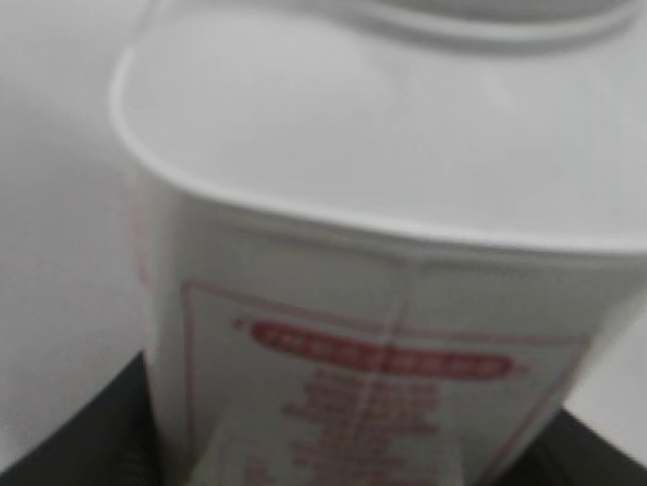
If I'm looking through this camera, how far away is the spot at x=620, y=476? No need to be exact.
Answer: Looks like 8 centimetres.
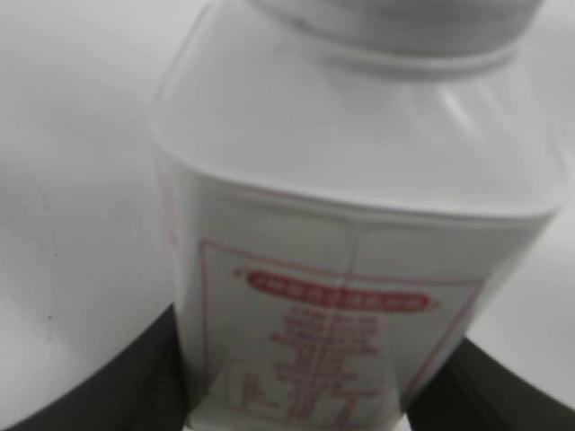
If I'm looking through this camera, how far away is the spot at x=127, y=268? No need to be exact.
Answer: Looks like 14 centimetres.
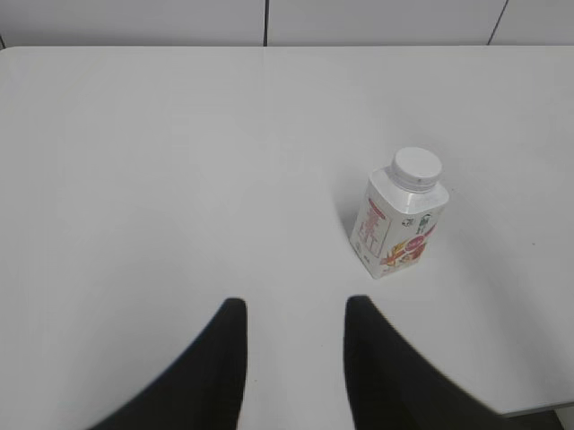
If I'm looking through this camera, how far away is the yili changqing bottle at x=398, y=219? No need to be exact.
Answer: Looks like 37 centimetres.
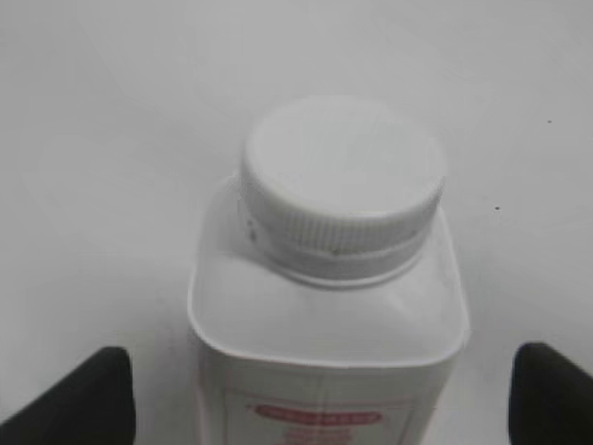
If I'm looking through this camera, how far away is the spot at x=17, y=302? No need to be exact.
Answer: Looks like 21 centimetres.
